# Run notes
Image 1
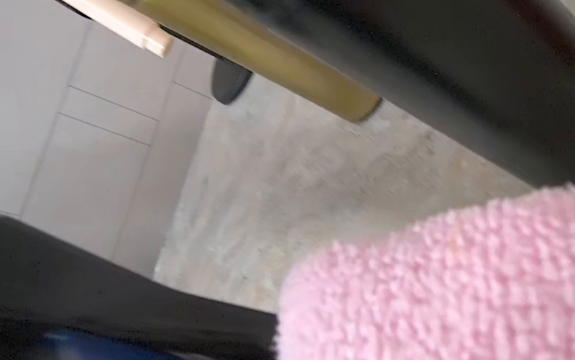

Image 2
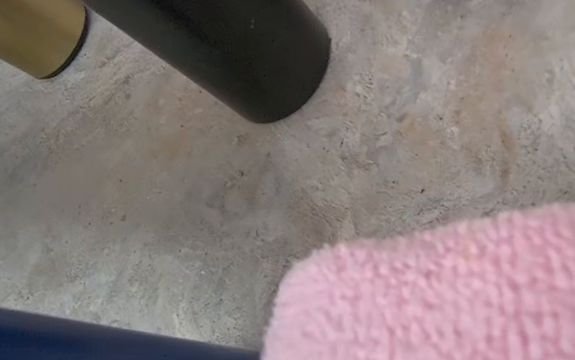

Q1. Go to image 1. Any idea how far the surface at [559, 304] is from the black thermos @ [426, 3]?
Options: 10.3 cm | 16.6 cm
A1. 10.3 cm

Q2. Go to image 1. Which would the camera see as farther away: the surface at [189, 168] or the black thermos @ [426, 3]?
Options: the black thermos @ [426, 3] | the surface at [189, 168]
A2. the surface at [189, 168]

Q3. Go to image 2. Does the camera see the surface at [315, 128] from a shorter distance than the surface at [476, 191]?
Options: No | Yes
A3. No

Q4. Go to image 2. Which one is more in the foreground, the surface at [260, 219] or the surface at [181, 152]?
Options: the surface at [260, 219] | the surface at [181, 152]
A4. the surface at [260, 219]

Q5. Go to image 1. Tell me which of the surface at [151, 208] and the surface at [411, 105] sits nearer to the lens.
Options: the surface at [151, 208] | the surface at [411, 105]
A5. the surface at [411, 105]

